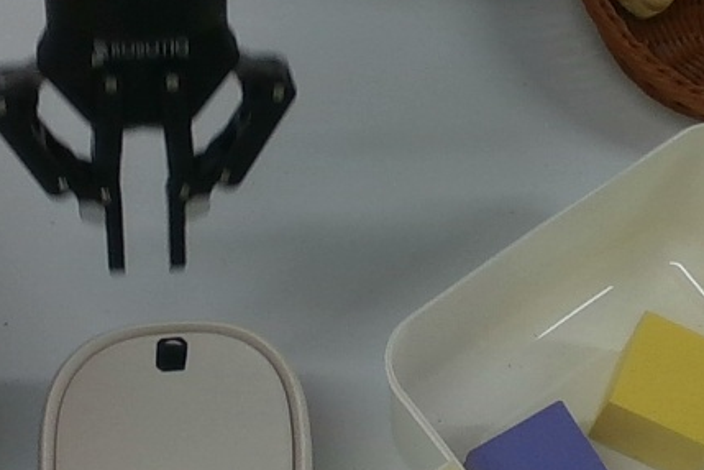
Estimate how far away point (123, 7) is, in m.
0.569
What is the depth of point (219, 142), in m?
0.657
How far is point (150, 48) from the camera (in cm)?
60.7
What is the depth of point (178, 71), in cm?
60.8
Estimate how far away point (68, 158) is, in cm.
64.5
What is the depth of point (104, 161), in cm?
62.6
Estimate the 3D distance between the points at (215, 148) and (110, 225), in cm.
5.8
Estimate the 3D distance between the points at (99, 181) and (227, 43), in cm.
8.4
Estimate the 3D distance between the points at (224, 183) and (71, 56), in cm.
8.9
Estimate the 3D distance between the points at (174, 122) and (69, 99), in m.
0.045
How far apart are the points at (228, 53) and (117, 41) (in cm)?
5.6
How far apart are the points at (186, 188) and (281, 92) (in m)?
0.061
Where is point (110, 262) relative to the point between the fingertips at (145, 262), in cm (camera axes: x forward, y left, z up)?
-1.6, 1.3, 0.1
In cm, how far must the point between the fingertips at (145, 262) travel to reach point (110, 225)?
3.4
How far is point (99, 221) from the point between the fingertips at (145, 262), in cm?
3.5
